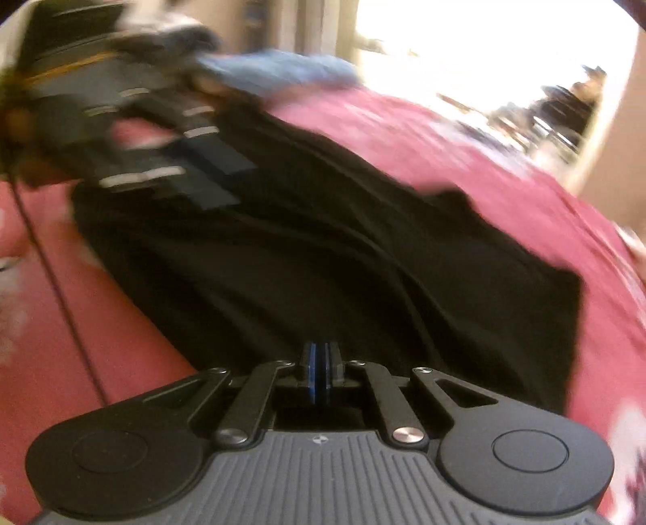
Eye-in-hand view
If you measured straight from the spot at (291, 139) to the spot at (389, 115) with a ruler, what would you get? Answer in mm. No need to be exact.
=> 192 mm.
does the camera sit more than 300 mm from the spot at (389, 115)
=> Yes.
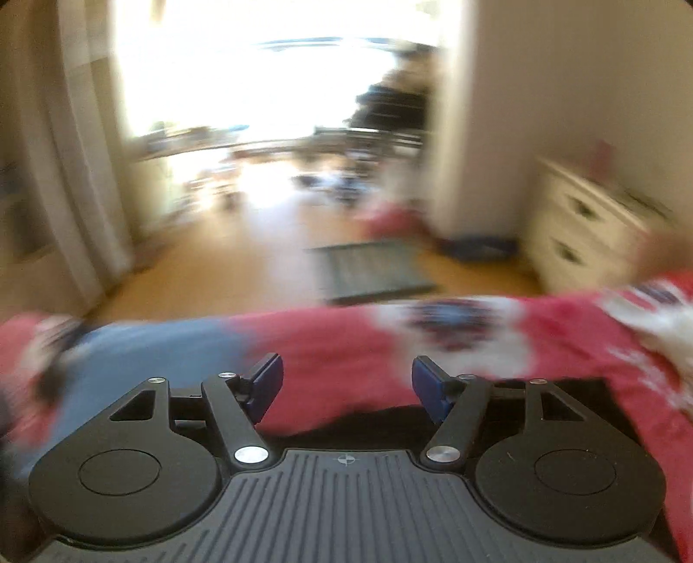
If you measured straight from the spot at (342, 148) to the spot at (173, 184) with a ruler, what would you get? Answer in mm. No need to be exact.
=> 997 mm.
does the camera sit more than 570 mm from the spot at (396, 292)
=> Yes.
